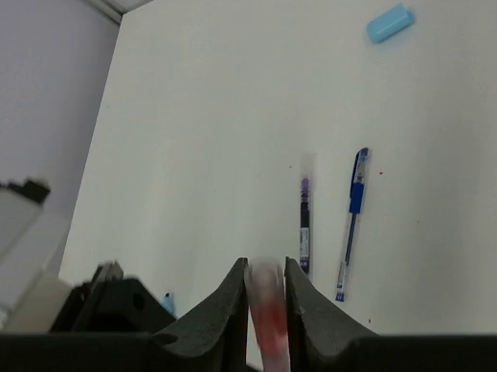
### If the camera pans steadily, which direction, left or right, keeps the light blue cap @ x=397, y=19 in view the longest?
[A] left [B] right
[B] right

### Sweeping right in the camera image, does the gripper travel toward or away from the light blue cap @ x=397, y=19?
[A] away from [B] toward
[B] toward

